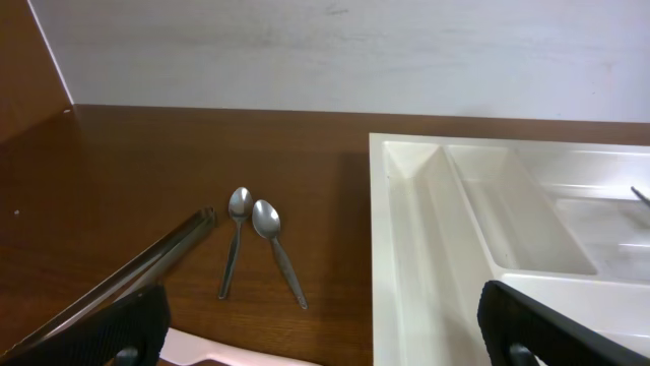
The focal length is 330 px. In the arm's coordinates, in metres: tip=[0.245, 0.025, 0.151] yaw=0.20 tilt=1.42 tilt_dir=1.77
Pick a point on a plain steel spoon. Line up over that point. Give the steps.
Plain steel spoon: pixel (240, 204)
Where the gripper would land: below the image
Error right in the image ~ -0.097 m
Error up in the image ~ 0.237 m
Image right, in the arm's axes = (cos(yaw), sin(yaw)) = (cos(0.20), sin(0.20)) = (0.980, 0.199)
Image up, in the arm's axes = (-sin(yaw), cos(yaw)) = (-0.199, 0.980)
Move = error right * image right + error up * image up = -0.097 * (0.980, 0.199) + 0.237 * (-0.199, 0.980) = (-0.142, 0.213) m
Target = tip + move = (0.245, 0.025) + (-0.142, 0.213) = (0.103, 0.238) m
Length of the move = sqrt((-0.142)**2 + 0.213**2) = 0.256 m
Lined up already (within 0.02 m)? 0.256 >= 0.02, so no
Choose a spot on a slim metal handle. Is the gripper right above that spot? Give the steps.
Slim metal handle: pixel (282, 260)
Where the gripper would land: below the image
Error right in the image ~ -0.040 m
Error up in the image ~ 0.163 m
Image right, in the arm's axes = (cos(yaw), sin(yaw)) = (cos(0.20), sin(0.20)) = (0.980, 0.199)
Image up, in the arm's axes = (-sin(yaw), cos(yaw)) = (-0.199, 0.980)
Move = error right * image right + error up * image up = -0.040 * (0.980, 0.199) + 0.163 * (-0.199, 0.980) = (-0.072, 0.152) m
Target = tip + move = (0.245, 0.025) + (-0.072, 0.152) = (0.173, 0.177) m
Length of the move = sqrt((-0.072)**2 + 0.152**2) = 0.168 m
Lined up (within 0.02 m)? 0.168 >= 0.02, so no
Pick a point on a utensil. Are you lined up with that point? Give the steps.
Utensil: pixel (265, 214)
Where the gripper would land: below the image
Error right in the image ~ -0.063 m
Error up in the image ~ 0.209 m
Image right, in the arm's axes = (cos(yaw), sin(yaw)) = (cos(0.20), sin(0.20)) = (0.980, 0.199)
Image up, in the arm's axes = (-sin(yaw), cos(yaw)) = (-0.199, 0.980)
Move = error right * image right + error up * image up = -0.063 * (0.980, 0.199) + 0.209 * (-0.199, 0.980) = (-0.103, 0.192) m
Target = tip + move = (0.245, 0.025) + (-0.103, 0.192) = (0.142, 0.217) m
Length of the move = sqrt((-0.103)**2 + 0.192**2) = 0.218 m
Lined up (within 0.02 m)? 0.218 >= 0.02, so no
